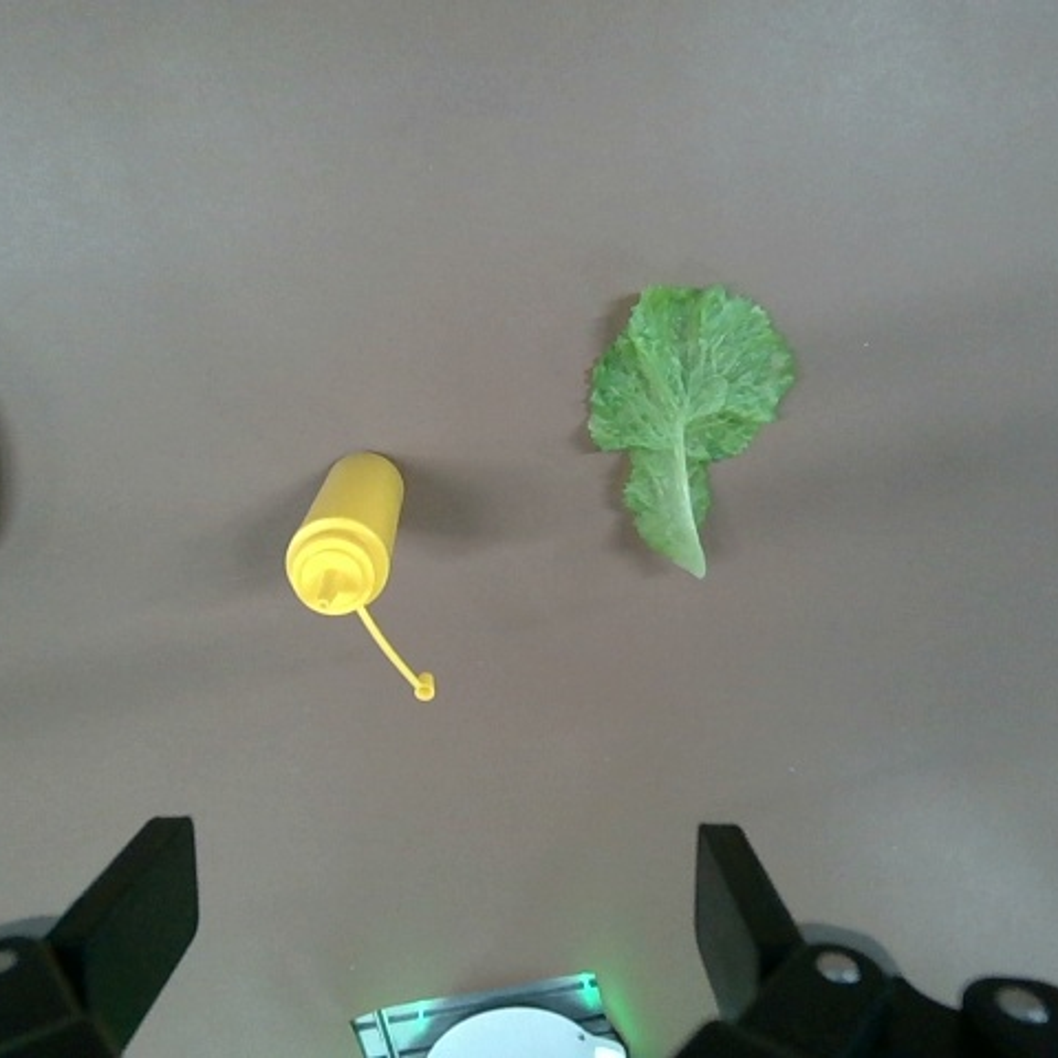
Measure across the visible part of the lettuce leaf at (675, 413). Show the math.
Actual size ≈ 13.8 cm
Endpoints: (631, 509), (730, 295)
Size in pixels = √((730 - 631)² + (509 - 295)²) = 236 px
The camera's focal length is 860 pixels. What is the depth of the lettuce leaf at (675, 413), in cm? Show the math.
Distance from the camera = focal length · actual size / size in pixels = 860 · 13.8 / 236 = 50.3 cm
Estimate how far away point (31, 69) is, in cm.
44.0
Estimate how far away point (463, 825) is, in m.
0.618
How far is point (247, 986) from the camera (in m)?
0.657
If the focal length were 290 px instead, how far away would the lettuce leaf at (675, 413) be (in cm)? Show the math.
Distance from the camera = focal length · actual size / size in pixels = 290 · 13.8 / 236 = 17.0 cm
